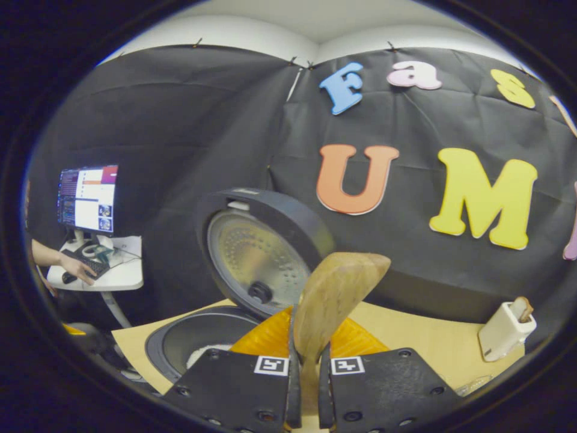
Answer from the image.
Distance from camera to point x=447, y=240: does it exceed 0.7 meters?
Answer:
no
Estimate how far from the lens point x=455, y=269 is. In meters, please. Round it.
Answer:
0.42
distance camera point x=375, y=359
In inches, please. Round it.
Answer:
2
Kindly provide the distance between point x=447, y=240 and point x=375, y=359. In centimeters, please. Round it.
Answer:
61
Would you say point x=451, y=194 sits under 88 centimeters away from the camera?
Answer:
yes
